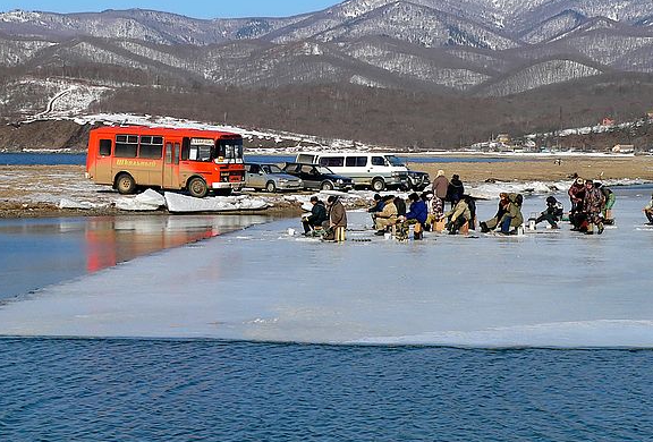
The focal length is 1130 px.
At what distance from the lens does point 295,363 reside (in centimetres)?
1355

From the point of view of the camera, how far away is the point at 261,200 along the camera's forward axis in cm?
4594

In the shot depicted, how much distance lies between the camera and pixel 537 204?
47.8 meters

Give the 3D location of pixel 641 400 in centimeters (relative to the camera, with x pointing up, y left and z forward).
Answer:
(-187, -327, 1160)

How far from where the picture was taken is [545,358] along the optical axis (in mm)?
13699

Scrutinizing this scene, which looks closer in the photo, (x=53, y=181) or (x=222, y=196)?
(x=222, y=196)

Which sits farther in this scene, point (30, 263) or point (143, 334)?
point (30, 263)

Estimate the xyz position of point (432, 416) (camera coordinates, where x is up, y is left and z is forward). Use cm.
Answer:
(-192, -104, 1106)

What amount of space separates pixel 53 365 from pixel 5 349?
1254 mm

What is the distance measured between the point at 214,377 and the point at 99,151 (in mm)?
38358

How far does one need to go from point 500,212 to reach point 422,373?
1855 cm

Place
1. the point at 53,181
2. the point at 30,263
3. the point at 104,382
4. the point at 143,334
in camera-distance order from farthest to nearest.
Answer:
the point at 53,181 > the point at 30,263 > the point at 143,334 > the point at 104,382

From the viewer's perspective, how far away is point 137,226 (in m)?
36.0

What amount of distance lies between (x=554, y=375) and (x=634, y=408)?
154 centimetres

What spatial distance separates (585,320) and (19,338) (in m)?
7.85

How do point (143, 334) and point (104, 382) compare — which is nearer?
point (104, 382)

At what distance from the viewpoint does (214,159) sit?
4862 cm

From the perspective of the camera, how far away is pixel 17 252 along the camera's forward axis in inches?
1068

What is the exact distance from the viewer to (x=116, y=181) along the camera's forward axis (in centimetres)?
4961

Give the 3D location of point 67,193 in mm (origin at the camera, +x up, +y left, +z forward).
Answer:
(1237, 11530, 51071)

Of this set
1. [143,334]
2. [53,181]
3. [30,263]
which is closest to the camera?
[143,334]

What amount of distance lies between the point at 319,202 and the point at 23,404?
18.5m

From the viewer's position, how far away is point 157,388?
40.2ft
